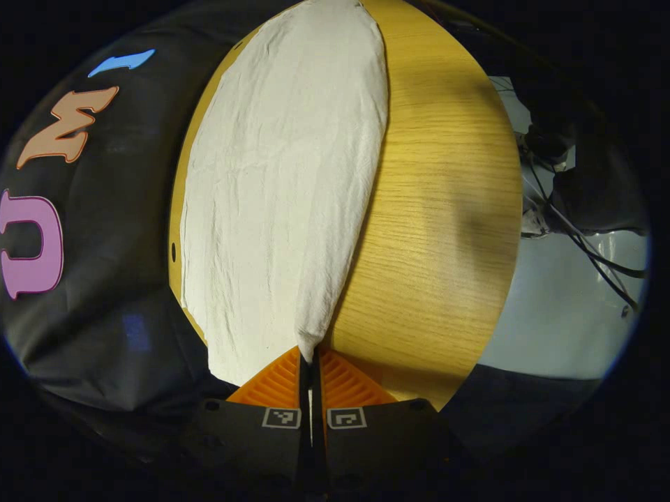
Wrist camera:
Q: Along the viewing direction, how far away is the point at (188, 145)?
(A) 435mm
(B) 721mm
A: A
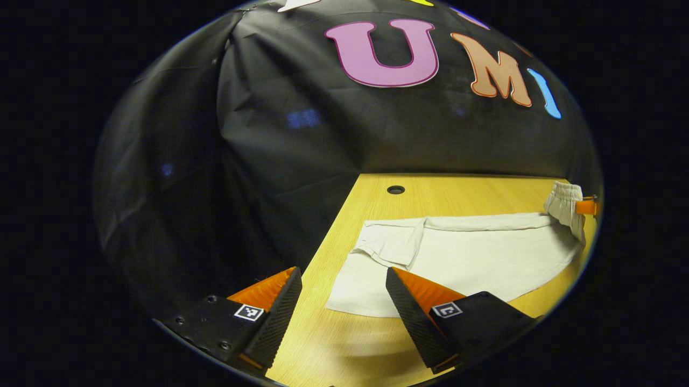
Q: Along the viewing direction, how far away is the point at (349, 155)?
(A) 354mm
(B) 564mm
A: B
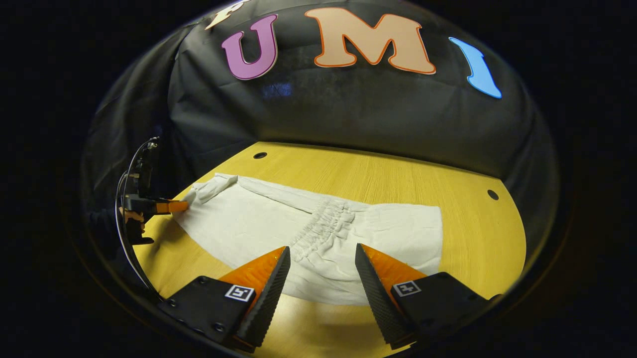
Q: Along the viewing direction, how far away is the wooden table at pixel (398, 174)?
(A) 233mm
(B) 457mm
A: B
